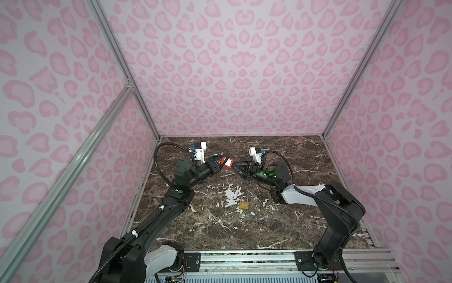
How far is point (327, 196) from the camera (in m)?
0.500
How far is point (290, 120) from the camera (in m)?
1.183
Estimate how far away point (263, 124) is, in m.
1.205
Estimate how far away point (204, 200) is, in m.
0.931
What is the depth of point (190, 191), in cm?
62.3
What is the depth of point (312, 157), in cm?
111.0
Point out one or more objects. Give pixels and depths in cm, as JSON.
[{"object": "brass padlock", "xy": [245, 205], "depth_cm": 89.6}]
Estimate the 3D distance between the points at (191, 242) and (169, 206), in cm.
36.3
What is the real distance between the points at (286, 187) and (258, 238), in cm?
29.8
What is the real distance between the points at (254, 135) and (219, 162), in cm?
60.0
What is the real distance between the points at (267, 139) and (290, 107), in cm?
25.4
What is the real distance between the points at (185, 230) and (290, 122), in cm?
91.3
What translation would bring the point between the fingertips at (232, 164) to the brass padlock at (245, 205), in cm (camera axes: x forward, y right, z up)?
14.9, 6.7, -22.0
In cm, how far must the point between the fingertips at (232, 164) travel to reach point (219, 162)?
6.2
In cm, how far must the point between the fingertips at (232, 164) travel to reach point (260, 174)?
12.3
